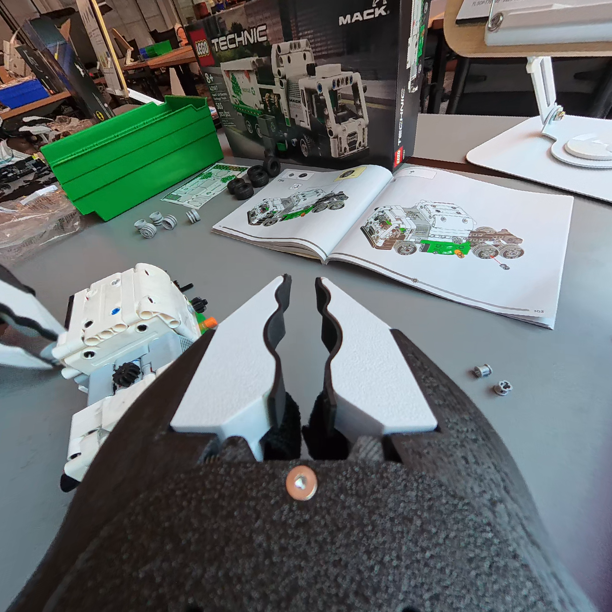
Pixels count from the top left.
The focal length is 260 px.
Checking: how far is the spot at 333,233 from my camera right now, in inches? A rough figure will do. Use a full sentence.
The depth of the spot at 333,233 is 11in.
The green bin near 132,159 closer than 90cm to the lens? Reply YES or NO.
YES
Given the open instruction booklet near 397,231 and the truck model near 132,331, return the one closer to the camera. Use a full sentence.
Of the open instruction booklet near 397,231 and the truck model near 132,331, the shallower in depth is the truck model.
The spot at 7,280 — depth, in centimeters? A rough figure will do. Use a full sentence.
In camera coordinates, the spot at 7,280 has a depth of 24cm.
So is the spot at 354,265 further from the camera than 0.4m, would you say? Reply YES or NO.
NO
